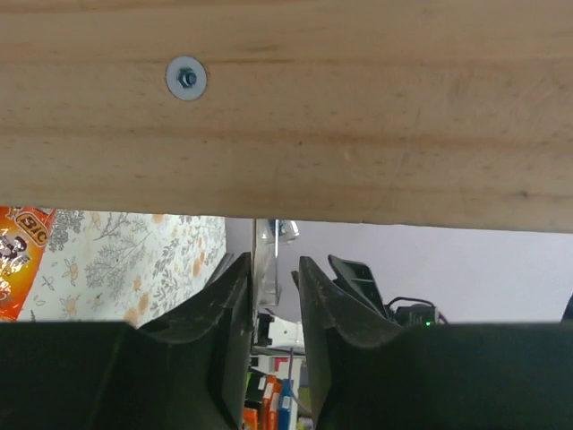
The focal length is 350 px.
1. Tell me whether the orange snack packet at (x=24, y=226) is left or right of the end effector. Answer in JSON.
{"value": "left"}
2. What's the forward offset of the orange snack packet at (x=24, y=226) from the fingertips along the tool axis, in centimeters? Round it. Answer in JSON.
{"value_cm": 7}
